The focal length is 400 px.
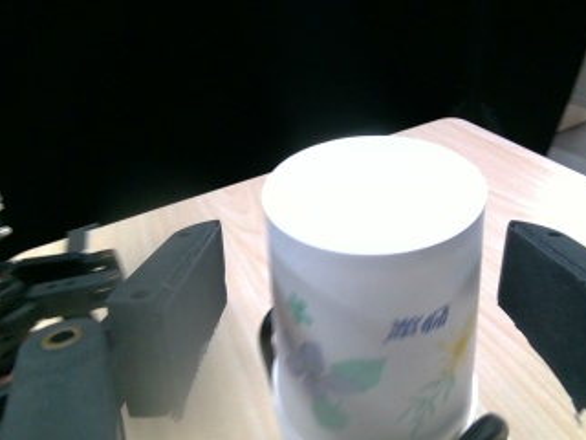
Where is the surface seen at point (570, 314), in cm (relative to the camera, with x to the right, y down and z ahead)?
(5.5, 1.9, 7.4)

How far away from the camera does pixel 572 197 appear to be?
0.381 meters

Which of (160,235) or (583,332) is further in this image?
(160,235)

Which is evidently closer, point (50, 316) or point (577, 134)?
point (50, 316)

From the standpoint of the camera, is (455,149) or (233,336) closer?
(233,336)

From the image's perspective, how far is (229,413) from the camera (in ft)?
0.865

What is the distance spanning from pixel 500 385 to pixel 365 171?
21.0cm

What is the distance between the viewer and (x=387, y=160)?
4.61 inches

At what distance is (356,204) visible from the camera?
10.0 cm

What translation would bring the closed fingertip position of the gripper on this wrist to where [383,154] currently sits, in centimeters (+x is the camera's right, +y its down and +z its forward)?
(0.9, -2.6, 0.9)

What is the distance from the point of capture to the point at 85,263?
0.821 feet

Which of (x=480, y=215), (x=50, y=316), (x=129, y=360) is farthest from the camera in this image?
(x=50, y=316)

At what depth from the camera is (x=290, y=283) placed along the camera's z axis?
0.101 m

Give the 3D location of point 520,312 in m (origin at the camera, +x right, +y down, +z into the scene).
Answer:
(0.054, 0.022, 0.090)

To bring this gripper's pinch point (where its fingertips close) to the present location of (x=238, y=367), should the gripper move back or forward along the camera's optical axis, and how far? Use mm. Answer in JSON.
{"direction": "forward", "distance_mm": 179}

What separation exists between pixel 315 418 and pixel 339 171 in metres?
0.073

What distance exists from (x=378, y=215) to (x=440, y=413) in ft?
0.210

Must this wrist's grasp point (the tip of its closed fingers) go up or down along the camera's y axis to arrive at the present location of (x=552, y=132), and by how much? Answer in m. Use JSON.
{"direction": "up", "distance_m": 0.314}

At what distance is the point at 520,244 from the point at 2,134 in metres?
0.838

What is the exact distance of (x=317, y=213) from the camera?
9.8cm

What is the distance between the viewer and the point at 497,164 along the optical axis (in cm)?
45.0

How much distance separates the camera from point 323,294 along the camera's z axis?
9.4 cm

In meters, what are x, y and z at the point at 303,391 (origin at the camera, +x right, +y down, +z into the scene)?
(0.003, 0.050, 0.117)

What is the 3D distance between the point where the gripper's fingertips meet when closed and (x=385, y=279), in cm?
2.6

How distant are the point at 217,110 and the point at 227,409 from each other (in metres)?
0.656

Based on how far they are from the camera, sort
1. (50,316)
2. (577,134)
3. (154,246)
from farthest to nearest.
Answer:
(577,134)
(154,246)
(50,316)

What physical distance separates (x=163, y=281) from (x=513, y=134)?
4.894 ft
